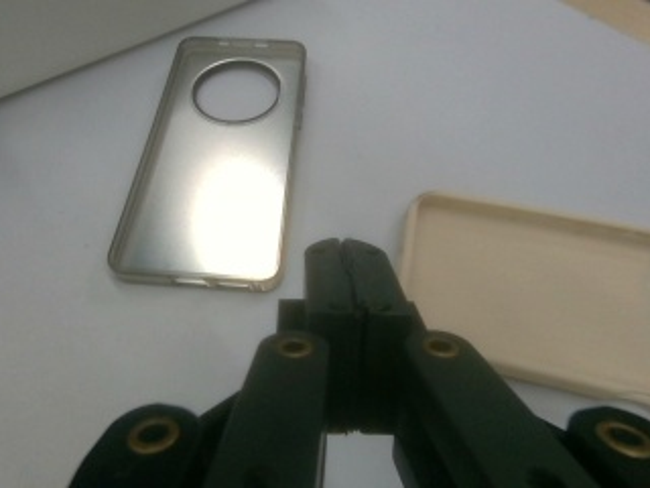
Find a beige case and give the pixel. (569, 306)
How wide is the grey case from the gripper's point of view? About 80 mm
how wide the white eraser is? No white eraser in view
